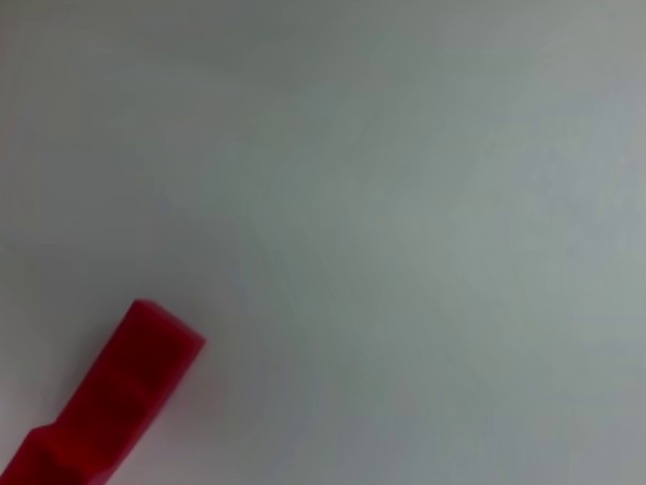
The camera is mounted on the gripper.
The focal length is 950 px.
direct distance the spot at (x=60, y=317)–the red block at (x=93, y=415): 2.5 centimeters
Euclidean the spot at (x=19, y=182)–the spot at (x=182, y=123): 3.8 centimeters
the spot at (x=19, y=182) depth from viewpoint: 21.5 centimeters
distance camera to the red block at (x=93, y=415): 19.2 centimeters
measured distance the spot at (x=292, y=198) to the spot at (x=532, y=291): 5.7 centimeters
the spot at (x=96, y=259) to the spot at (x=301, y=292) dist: 4.5 centimeters
